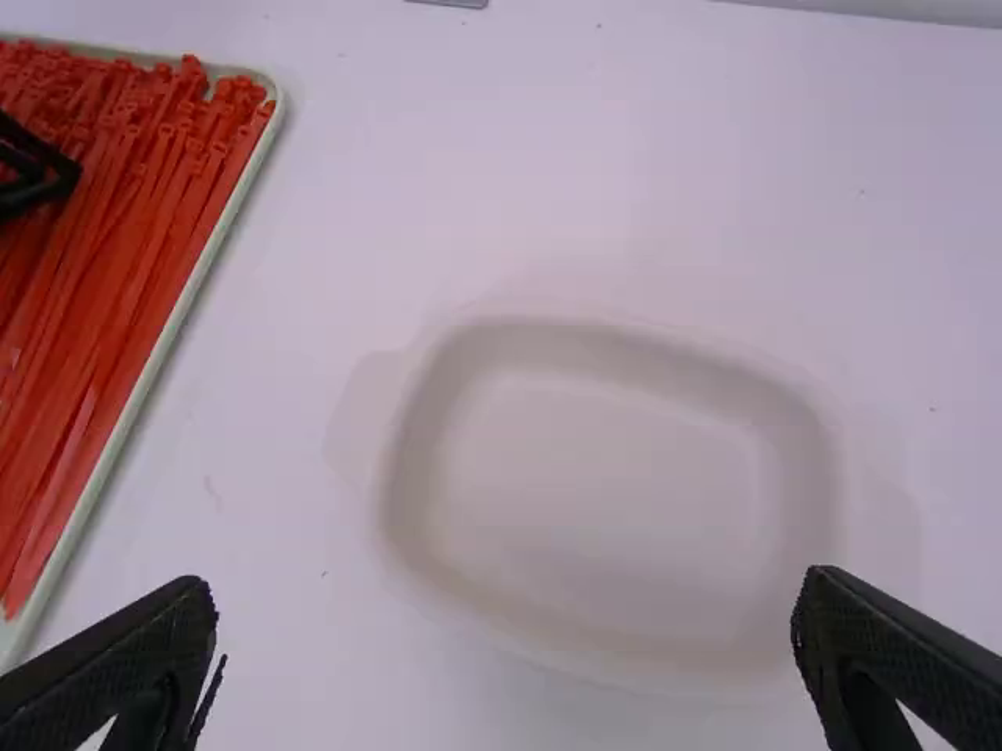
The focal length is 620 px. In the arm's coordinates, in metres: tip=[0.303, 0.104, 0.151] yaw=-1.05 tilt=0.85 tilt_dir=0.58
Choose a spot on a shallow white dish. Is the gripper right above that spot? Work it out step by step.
Shallow white dish: pixel (611, 493)
Going straight down, the gripper lands at: (537, 627)
Gap right in the image ~ 0.035 m
Gap up in the image ~ 0.057 m
Image right, in the arm's axes = (cos(yaw), sin(yaw)) = (cos(-1.05), sin(-1.05)) = (0.498, -0.867)
Image up, in the arm's axes = (-sin(yaw), cos(yaw)) = (0.867, 0.498)
Move = gap right * image right + gap up * image up = 0.035 * (0.498, -0.867) + 0.057 * (0.867, 0.498) = (0.067, -0.002) m
New position = tip + move = (0.303, 0.104) + (0.067, -0.002) = (0.370, 0.102) m
Length of the move = sqrt(0.067**2 + (-0.002)**2) = 0.067 m
Lined up (within 0.02 m)? 0.067 >= 0.02, so no
